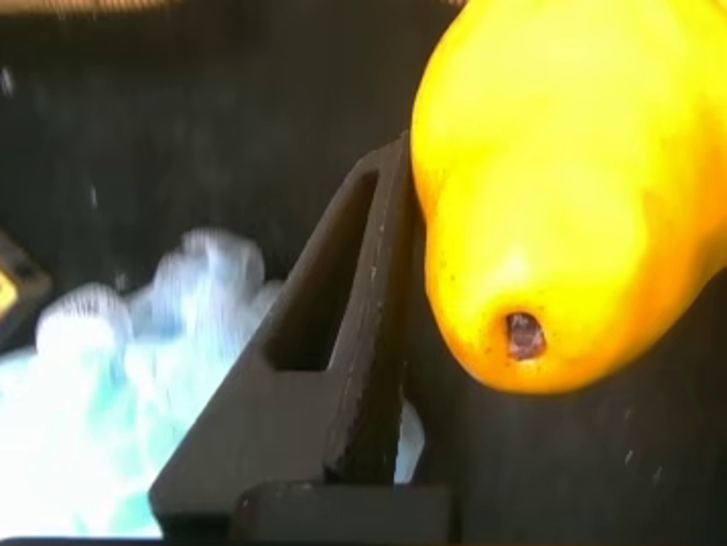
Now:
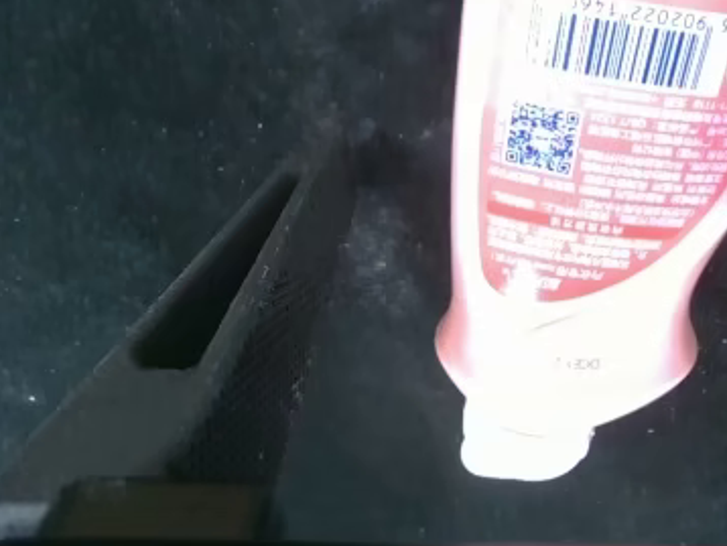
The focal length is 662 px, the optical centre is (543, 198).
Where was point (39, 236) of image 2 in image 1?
[723, 353]
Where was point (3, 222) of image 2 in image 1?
[707, 342]
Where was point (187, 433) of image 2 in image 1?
on the gripper
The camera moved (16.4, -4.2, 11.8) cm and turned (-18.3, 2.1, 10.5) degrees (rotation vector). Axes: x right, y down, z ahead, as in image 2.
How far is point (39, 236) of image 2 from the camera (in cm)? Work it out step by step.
In image 1: (723, 353)
Lens distortion: small
Without the rotation = (723, 353) rotated by (18.3, -2.1, -10.5) degrees = (700, 107)
Parallax in x = 700 − 39 = 661 px
Pixels from centre = 700 − 543 = 157 px
Depth = (focal length × move right − pixels from centre × move ahead) ÷ parallax = (662 × 16.4 − 157 × 11.8) ÷ 661 = (10856.8 − 1852.6) ÷ 661 = 9004.2 ÷ 661 = 13.6 cm
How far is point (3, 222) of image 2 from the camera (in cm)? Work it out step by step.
In image 1: (707, 342)
Lens distortion: too large to triangulate
Depth ≈ 13.3 cm
